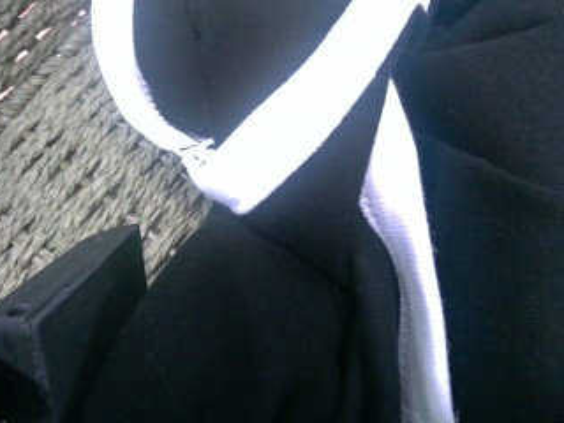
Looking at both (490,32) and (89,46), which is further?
(89,46)

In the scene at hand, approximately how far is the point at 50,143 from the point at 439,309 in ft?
0.433

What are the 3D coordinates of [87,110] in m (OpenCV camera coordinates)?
(-0.066, -0.035, 0.131)

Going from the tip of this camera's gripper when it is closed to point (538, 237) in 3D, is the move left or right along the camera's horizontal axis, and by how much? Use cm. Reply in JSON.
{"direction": "right", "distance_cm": 2.4}

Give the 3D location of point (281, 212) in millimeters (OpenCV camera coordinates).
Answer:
(0, 0, 60)

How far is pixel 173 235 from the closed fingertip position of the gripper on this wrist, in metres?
0.047

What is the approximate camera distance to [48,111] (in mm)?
132

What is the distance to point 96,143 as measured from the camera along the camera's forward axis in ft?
0.423

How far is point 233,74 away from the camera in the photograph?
63mm

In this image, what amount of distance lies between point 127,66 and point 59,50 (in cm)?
7.8

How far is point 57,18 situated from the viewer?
128mm

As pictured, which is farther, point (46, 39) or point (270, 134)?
point (46, 39)

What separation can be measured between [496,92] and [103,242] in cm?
8.4

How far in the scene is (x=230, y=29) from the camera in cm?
6.4

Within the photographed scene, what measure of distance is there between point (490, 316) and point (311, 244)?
27 millimetres

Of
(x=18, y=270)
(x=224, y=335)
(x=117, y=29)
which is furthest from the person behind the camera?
(x=18, y=270)

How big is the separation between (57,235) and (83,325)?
6.7 cm

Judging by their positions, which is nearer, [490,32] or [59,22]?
[490,32]

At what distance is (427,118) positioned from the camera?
0.227ft

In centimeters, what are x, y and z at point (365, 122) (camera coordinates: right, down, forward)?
(1.2, -1.3, 5.6)

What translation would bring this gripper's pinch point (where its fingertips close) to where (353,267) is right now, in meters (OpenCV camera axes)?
(-0.001, 0.000, -0.057)

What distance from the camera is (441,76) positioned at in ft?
0.222

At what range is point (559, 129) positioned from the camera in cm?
6.1

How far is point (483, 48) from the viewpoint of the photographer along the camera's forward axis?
6.7cm

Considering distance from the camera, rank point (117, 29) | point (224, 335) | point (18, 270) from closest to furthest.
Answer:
point (224, 335) → point (117, 29) → point (18, 270)

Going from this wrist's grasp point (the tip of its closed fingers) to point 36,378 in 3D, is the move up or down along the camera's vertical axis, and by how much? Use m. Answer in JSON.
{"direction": "down", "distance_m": 0.017}
